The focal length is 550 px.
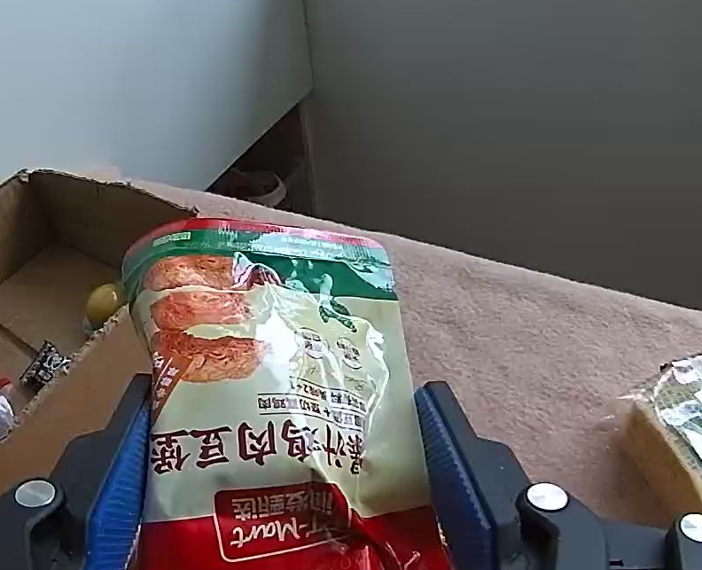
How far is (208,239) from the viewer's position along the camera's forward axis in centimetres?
13.3

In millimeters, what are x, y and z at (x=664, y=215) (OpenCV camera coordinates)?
(452, -90, 686)

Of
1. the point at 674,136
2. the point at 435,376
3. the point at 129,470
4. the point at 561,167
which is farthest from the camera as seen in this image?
the point at 561,167

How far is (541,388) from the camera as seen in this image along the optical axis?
10.01 inches

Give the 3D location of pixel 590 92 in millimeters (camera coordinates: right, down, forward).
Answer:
(315, -239, 625)

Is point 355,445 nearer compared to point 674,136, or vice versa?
point 355,445

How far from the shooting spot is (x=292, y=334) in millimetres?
119

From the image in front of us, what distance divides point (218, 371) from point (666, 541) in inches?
3.59

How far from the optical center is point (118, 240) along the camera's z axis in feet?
1.022

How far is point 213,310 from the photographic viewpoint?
4.62 inches

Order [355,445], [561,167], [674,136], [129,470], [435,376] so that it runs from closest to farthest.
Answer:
[129,470], [355,445], [435,376], [674,136], [561,167]

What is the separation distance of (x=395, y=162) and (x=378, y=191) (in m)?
0.066

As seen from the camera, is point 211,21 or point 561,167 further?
point 561,167

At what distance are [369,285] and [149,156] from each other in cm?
44.9

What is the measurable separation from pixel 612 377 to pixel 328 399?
201 millimetres

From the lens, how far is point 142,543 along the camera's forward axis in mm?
88

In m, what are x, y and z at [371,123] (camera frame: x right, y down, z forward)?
(0.034, -0.241, 0.797)

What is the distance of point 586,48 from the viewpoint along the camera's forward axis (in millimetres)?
589

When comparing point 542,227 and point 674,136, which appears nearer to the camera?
point 674,136

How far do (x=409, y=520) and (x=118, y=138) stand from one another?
472mm

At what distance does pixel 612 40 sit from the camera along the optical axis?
0.568 meters

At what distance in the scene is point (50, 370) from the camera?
0.255 meters

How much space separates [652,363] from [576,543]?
225mm
